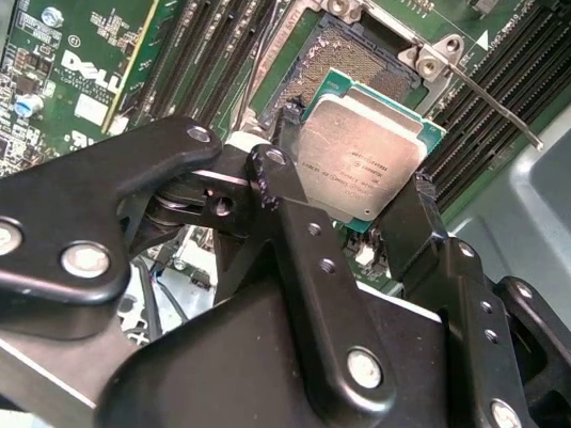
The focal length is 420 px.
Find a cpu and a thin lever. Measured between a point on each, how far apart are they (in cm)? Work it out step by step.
Cpu: at (363, 153), depth ≈ 14.6 cm
Thin lever: at (502, 108), depth ≈ 18.9 cm
Offset across the image ≈ 7.1 cm
Depth offset = 18.9 - 14.6 = 4.3 cm
Total distance = √(offset across the image² + depth offset²) = √(7.1² + 4.3²) = 8.3 cm
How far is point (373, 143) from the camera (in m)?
0.14
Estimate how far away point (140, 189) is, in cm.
8.6
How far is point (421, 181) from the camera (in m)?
0.15
